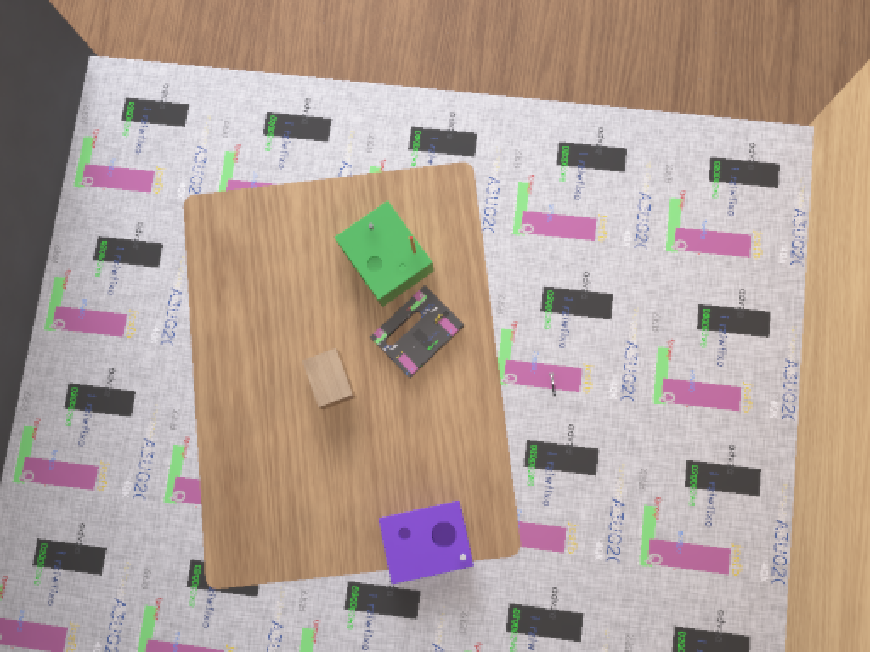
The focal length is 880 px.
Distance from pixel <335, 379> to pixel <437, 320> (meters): 0.159 m
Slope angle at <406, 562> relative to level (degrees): 0 deg
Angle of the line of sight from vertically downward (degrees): 11 deg
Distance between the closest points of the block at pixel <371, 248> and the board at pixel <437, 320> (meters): 0.011 m
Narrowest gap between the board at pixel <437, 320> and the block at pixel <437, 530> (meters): 0.171 m
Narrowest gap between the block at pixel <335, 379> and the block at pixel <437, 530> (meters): 0.160 m
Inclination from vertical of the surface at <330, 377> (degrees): 90 deg
